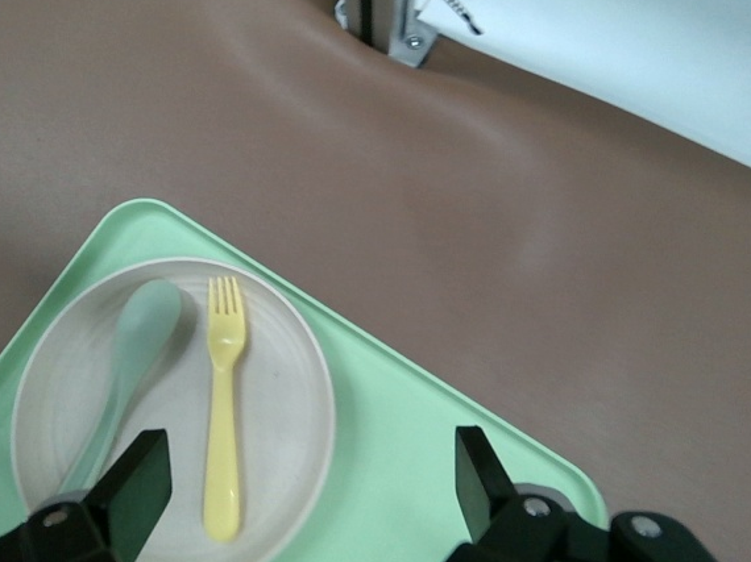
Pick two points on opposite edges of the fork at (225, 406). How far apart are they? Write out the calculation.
Actual size ~ 16.0 cm
Opposite edges: (223, 541), (228, 277)
Size in the image = sqrt((228 - 223)**2 + (541 - 277)**2) = 264 px
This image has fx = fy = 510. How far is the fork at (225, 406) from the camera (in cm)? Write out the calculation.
Distance = focal length * actual size / size in the image = 510 * 16.0 / 264 = 30.9 cm
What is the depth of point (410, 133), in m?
0.370
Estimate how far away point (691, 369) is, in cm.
32.3
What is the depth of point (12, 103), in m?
0.392
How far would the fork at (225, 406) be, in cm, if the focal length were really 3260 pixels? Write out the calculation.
Distance = focal length * actual size / size in the image = 3260 * 16.0 / 264 = 197.6 cm
